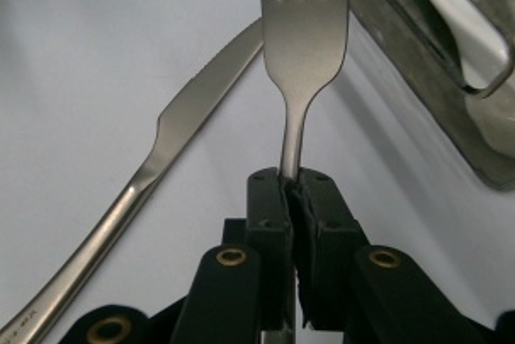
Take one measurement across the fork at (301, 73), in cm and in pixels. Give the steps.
Real span ≈ 1.7 cm
Edges: (267, 73), (337, 73)
Span in pixels = 337 − 267 = 70 px
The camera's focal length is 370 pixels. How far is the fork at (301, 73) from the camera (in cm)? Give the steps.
Distance = focal length × real span / span in pixels = 370 × 1.7 / 70 = 9.0 cm
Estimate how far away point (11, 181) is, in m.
0.180
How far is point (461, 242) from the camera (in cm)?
15.0
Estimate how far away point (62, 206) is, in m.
0.173
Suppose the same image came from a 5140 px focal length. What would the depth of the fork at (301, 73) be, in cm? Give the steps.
Distance = focal length × real span / span in pixels = 5140 × 1.7 / 70 = 124.8 cm
